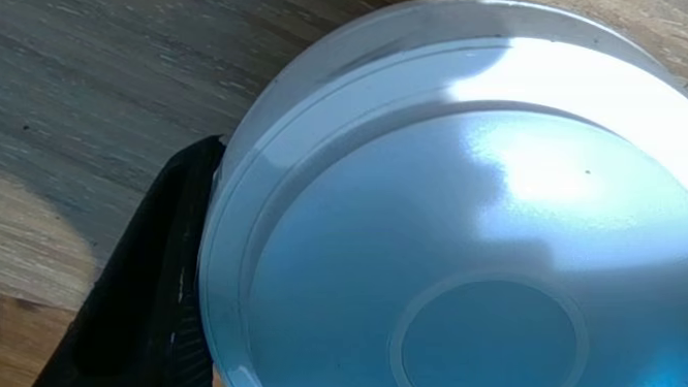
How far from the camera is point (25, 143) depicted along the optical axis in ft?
0.482

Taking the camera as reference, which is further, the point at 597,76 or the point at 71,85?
the point at 71,85

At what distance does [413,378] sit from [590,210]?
2.9 cm

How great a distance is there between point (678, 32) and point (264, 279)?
9.7 cm

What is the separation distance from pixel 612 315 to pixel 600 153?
20 mm

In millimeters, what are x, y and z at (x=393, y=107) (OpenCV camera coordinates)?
(5, -10, 74)

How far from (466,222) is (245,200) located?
2.6cm

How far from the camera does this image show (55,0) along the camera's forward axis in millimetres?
129

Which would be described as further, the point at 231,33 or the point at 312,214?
the point at 231,33

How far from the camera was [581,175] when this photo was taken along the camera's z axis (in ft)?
0.241

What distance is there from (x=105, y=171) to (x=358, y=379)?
9.1 centimetres

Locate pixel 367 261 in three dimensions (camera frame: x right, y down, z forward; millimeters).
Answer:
(3, 8, 78)

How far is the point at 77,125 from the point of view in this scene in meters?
0.145

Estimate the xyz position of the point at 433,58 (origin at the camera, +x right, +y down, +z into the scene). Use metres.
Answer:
(0.010, -0.015, 0.073)

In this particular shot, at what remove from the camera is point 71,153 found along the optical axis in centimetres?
14.9

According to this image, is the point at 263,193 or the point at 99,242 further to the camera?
the point at 99,242

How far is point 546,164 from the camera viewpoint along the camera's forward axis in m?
0.073

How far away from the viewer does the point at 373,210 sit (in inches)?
2.96

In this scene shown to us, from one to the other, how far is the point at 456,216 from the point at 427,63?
0.056ft

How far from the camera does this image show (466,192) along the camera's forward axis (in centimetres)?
7.4

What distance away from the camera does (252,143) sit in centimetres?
7.9
